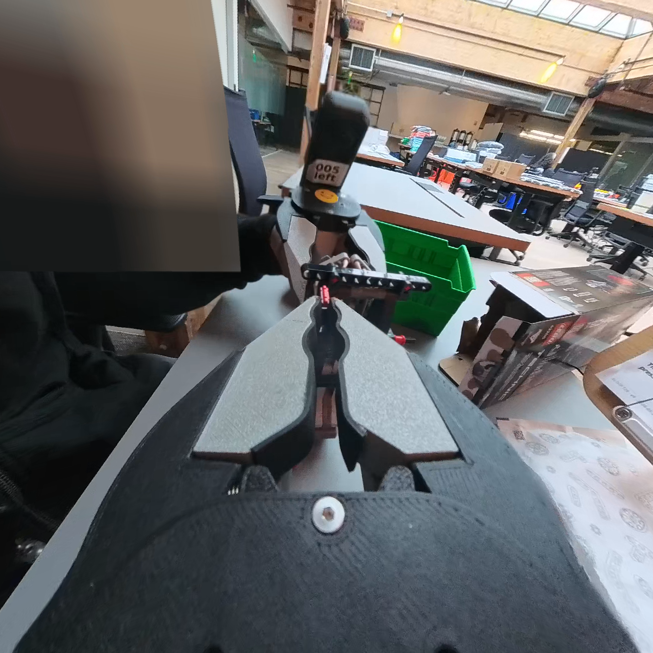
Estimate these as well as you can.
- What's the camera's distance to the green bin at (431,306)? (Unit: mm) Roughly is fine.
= 424
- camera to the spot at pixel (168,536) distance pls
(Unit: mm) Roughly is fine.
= 47
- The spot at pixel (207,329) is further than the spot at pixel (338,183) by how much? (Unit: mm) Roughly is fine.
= 72
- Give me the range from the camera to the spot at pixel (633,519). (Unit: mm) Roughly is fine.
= 243
